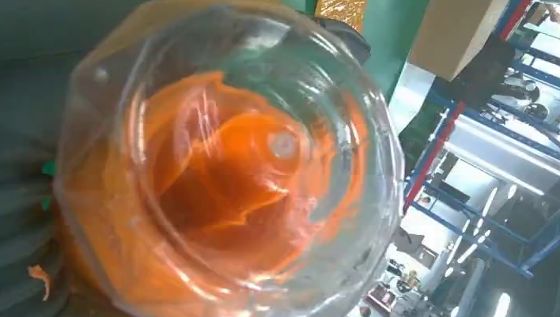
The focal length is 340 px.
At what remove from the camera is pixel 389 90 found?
2.794ft

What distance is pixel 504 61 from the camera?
1.568m

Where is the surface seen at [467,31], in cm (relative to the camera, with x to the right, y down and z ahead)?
(41.4, -28.2, 72.1)

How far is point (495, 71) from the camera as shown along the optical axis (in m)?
1.596

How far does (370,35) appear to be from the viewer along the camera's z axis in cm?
57.5

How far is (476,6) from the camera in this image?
2.237 ft

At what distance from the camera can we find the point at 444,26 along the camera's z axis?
74.3cm

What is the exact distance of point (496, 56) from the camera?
1584mm

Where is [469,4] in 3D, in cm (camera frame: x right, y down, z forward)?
(40.1, -32.7, 68.7)

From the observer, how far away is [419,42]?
31.44 inches

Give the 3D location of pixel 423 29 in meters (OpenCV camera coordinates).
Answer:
(0.339, -0.305, 0.775)

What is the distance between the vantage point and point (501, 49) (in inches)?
61.74
